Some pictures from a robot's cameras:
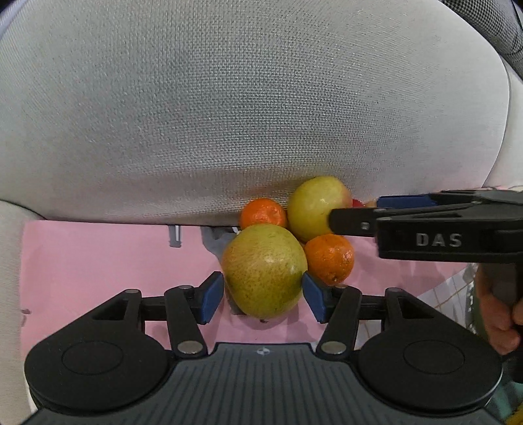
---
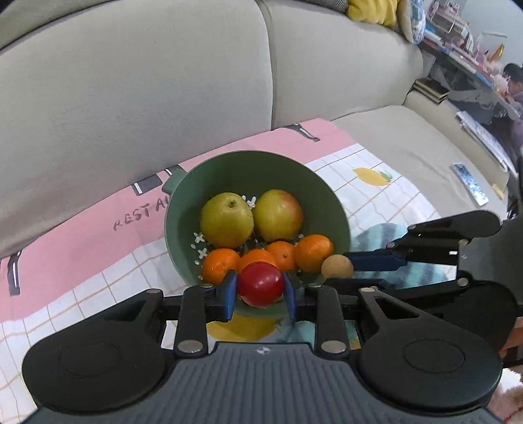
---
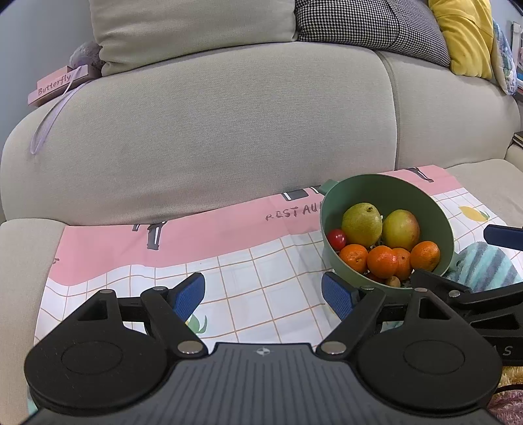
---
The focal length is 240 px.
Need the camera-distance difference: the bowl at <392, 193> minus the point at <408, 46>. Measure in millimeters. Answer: -59 mm.
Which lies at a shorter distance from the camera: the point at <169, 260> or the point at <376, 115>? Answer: The point at <169, 260>.
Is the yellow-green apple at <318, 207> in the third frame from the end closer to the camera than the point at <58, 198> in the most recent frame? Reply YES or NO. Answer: YES.
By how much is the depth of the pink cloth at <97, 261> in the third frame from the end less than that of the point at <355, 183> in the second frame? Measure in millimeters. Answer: 203 mm.
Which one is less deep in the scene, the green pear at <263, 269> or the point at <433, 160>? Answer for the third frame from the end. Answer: The green pear at <263, 269>.
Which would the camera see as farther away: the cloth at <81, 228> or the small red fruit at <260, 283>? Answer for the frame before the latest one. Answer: The cloth.
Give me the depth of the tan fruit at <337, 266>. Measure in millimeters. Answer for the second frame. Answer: 193 mm.
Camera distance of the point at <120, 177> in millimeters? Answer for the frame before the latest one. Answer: 317 mm.
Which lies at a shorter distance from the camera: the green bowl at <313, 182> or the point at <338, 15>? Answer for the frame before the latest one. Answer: The green bowl at <313, 182>.
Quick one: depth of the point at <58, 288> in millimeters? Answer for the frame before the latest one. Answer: 214 mm.
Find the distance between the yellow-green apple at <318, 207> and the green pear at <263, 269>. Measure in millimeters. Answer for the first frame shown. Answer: 86 mm.
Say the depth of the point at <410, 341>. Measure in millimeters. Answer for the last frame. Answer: 56 mm.
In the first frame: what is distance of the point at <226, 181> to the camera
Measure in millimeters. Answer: 213 mm.
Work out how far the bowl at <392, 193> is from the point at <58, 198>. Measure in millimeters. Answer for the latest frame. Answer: 621 mm.
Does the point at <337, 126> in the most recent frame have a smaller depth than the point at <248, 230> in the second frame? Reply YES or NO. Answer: NO.
